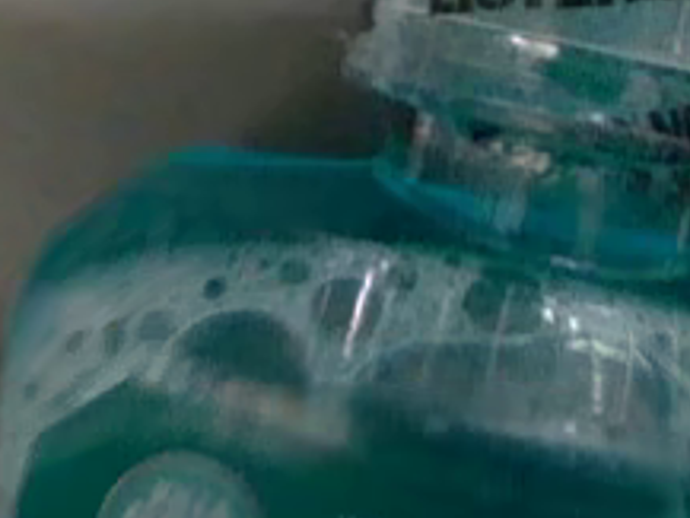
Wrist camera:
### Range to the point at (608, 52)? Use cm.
About 6.9 centimetres from the camera.

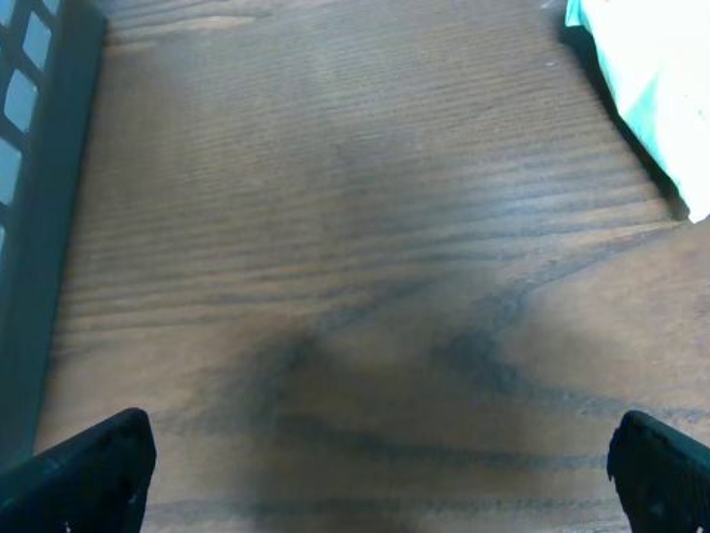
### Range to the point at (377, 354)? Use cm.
About 19.1 centimetres from the camera.

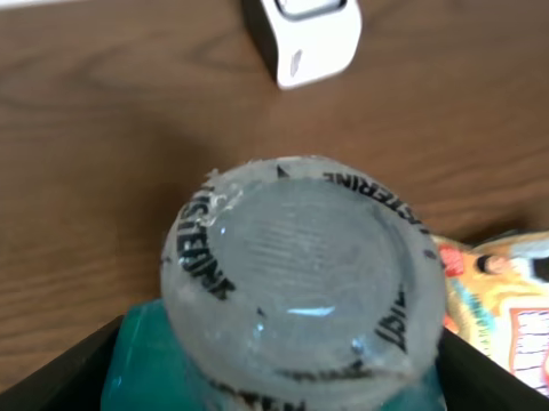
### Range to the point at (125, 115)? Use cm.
About 33.1 centimetres from the camera.

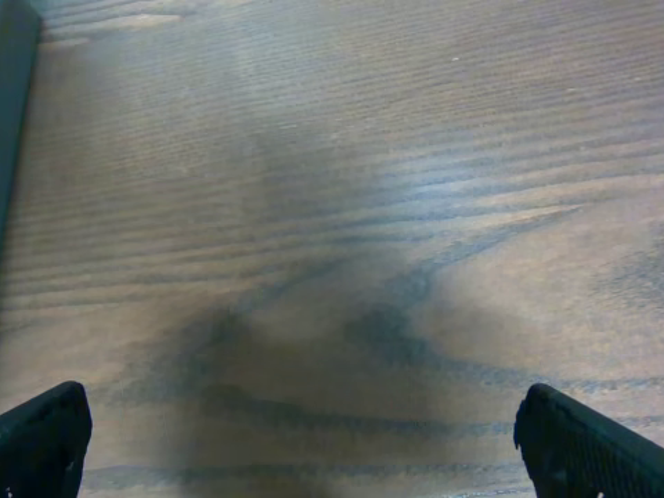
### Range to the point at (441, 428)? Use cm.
About 17.5 centimetres from the camera.

